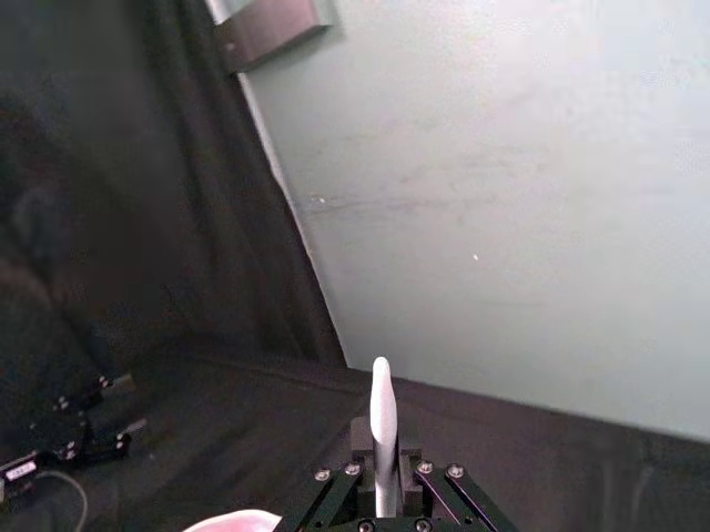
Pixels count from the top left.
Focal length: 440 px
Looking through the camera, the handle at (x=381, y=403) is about 144 millimetres away.
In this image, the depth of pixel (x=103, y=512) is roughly 505 millimetres.
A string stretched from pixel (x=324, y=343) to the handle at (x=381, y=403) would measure 944 millimetres.
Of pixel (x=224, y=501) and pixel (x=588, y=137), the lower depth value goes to pixel (x=224, y=501).
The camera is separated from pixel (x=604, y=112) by 543 millimetres.
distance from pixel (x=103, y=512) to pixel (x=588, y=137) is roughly 755 millimetres
